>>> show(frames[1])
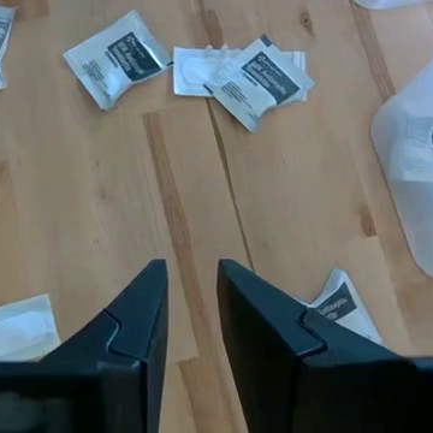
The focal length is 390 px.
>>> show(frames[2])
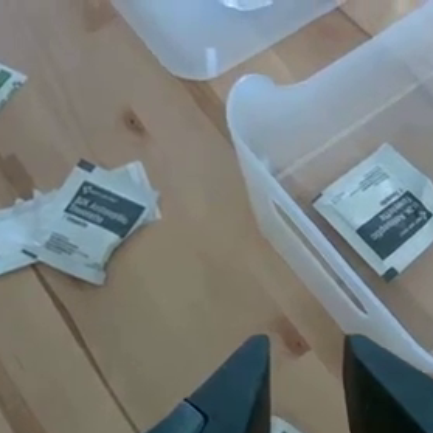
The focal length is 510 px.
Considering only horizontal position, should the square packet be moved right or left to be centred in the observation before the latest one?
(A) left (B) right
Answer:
(B) right
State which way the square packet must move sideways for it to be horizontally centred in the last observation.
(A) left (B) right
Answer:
(A) left
